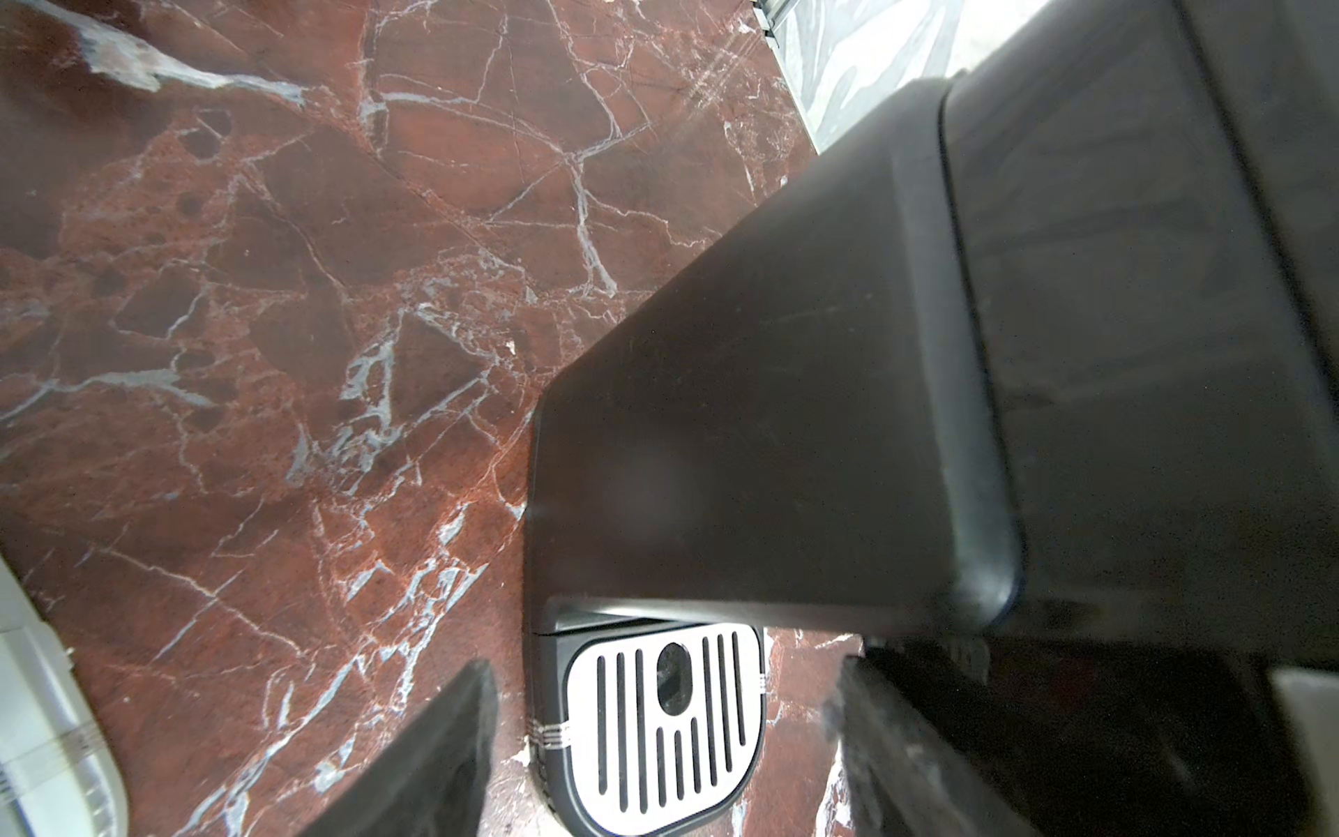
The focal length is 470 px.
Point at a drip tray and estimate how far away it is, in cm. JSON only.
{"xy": [648, 751], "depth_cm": 17.3}
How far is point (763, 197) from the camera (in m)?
0.37
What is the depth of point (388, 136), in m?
0.22
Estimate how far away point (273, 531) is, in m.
0.17
